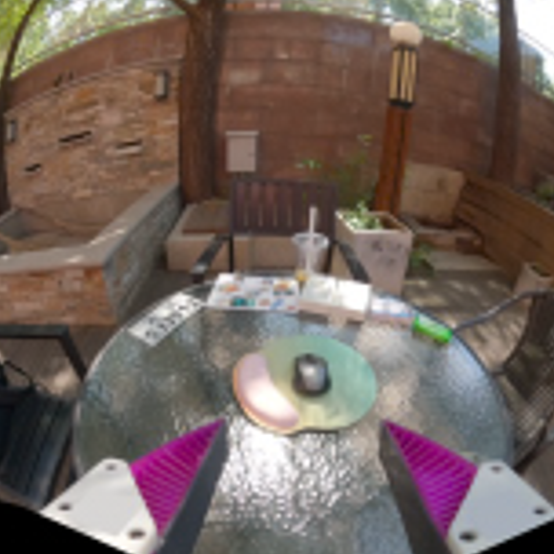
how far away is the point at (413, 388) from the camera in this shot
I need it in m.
0.50

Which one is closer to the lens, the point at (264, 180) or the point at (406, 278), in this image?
point at (264, 180)

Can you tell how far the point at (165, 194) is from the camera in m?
2.74

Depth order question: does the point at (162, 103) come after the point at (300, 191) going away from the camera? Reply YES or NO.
YES

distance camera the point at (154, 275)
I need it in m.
2.36

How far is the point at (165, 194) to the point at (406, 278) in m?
2.23

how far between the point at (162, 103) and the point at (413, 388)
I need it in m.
3.34

